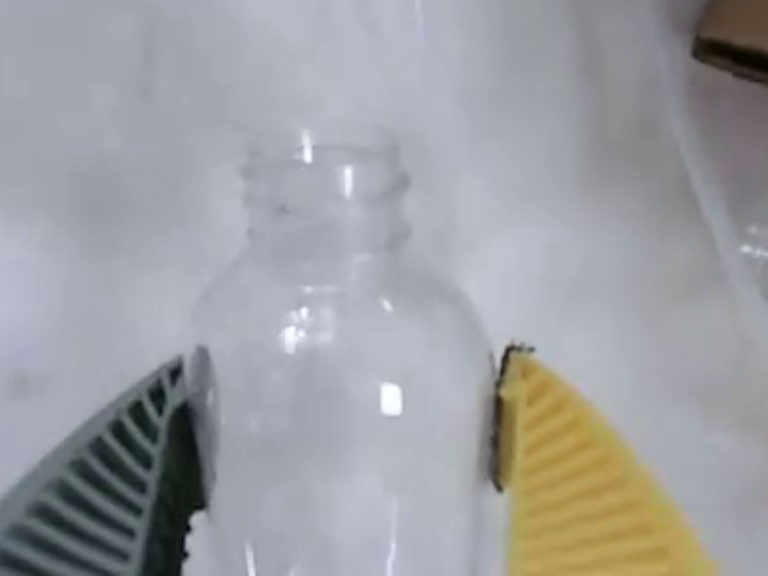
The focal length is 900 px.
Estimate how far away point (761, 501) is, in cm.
17.0
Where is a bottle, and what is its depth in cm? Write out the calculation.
Location: (350, 359)
Edge pixels: (212, 425), (485, 425)
Span in the image = 485 - 212 = 273 px
Real span ≈ 3.8 cm
Distance = focal length × real span / span in the image = 900 × 3.8 / 273 = 12.5 cm
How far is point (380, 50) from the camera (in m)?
0.147
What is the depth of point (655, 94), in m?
0.151
